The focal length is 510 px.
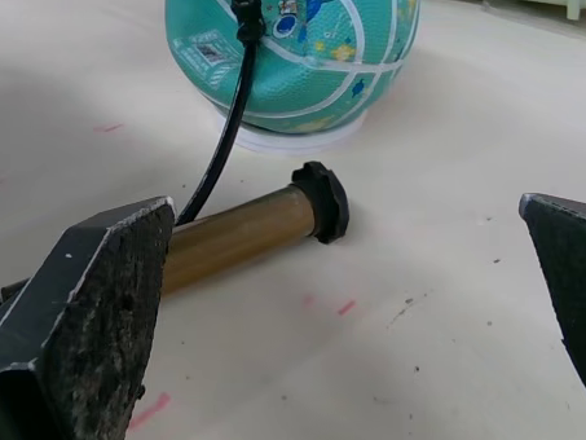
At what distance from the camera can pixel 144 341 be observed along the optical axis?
8.7 cm

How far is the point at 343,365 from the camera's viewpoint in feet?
0.767

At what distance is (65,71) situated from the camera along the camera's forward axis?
0.438 metres

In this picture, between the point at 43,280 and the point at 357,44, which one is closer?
the point at 43,280

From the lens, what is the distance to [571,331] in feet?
0.284

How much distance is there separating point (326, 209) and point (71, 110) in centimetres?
24.0

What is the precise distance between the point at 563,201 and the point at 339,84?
21.0cm

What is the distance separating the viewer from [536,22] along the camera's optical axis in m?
0.510

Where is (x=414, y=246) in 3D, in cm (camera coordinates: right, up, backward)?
(6.9, -1.4, -28.5)

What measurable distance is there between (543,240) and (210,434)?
166 millimetres

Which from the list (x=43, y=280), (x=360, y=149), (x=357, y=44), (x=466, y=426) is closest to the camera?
(x=43, y=280)

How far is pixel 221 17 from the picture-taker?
323 millimetres

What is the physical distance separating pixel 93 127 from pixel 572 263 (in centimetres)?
35.6

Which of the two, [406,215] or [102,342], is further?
[406,215]

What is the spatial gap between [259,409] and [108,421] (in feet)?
0.514

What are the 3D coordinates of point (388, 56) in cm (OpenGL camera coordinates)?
(5.8, 9.8, -29.5)

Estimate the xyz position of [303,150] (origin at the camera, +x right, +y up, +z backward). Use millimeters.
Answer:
(8, 48, -349)

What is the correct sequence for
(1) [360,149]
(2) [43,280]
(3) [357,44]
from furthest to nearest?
(1) [360,149], (3) [357,44], (2) [43,280]

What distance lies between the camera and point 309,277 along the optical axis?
0.271m

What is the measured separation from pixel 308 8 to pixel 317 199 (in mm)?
107

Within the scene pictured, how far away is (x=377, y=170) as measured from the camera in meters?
0.336

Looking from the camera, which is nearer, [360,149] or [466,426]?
[466,426]

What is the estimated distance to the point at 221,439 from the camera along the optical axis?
211mm
